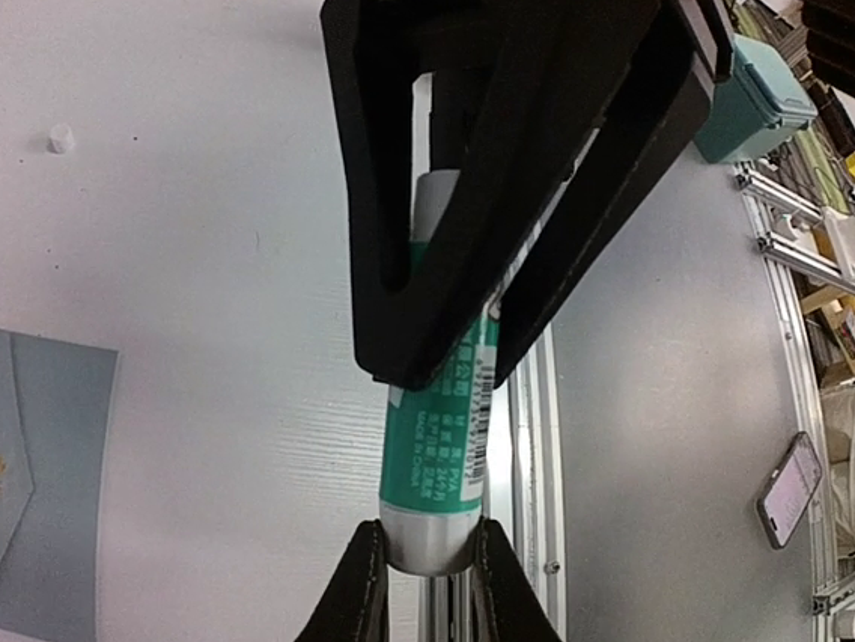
Query: A hand reaching in from which edge of the photo is more likely to knock the envelope at pixel [38, 484], left or right?
Result: left
Query: If this shot were displayed unmirrored, unlike a selfie preview, is the envelope at pixel [38, 484] on the left or right of the green-and-white glue stick at pixel [438, 454]?
Result: left
